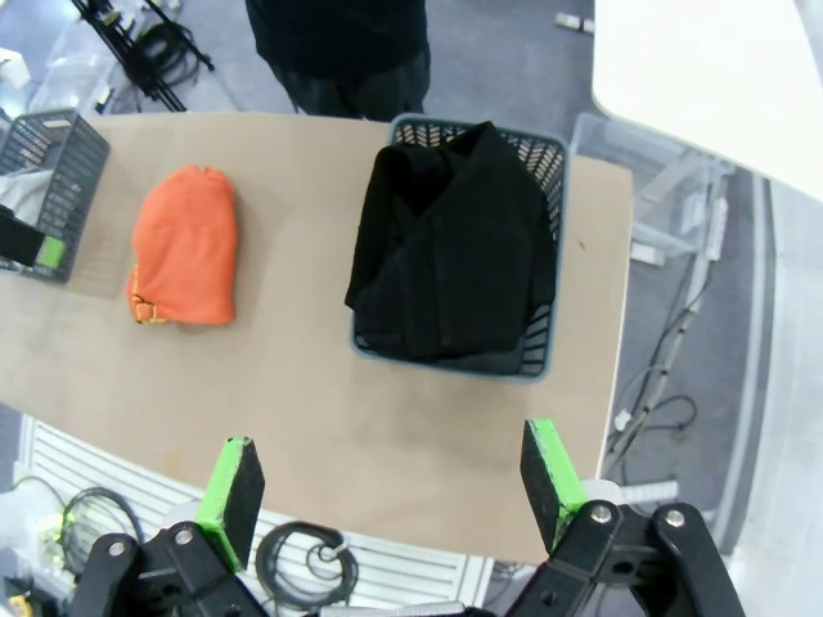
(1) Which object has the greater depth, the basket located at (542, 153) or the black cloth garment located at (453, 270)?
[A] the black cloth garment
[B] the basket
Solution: [B]
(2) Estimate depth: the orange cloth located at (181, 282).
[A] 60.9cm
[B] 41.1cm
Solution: [A]
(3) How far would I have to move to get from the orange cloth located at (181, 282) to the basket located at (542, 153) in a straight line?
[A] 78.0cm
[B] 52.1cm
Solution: [B]
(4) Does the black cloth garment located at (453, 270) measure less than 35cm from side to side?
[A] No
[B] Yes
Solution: [B]
